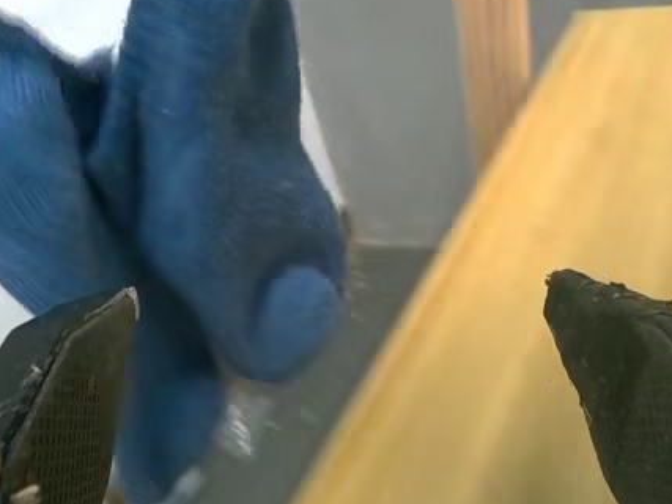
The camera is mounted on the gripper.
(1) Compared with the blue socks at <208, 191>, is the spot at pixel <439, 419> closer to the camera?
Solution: No.
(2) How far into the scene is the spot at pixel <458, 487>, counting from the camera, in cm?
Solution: 21.7 cm.
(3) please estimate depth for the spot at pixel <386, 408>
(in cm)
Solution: 24.9 cm.
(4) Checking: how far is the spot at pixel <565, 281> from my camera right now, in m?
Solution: 0.103 m.
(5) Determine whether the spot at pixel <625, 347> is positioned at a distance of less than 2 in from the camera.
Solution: No.
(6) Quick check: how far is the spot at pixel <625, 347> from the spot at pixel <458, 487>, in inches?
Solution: 5.9 in.
